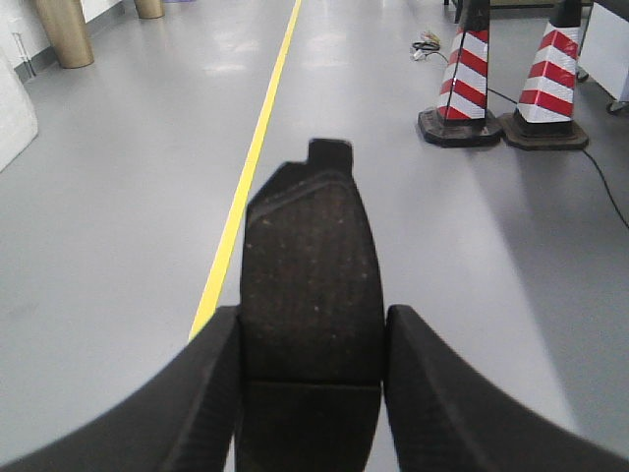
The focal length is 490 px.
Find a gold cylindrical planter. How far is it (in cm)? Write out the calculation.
Location: (62, 17)
Endpoints: (47, 36), (84, 27)
Apparent span = √((84 - 47)² + (36 - 27)²) = 38 px
True span ≈ 24.6 cm
Distance from the camera = focal length · true span / apparent span = 490 · 24.6 / 38 = 317.2 cm
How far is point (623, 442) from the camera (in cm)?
112.5
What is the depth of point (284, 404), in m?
0.12
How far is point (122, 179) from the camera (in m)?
2.17
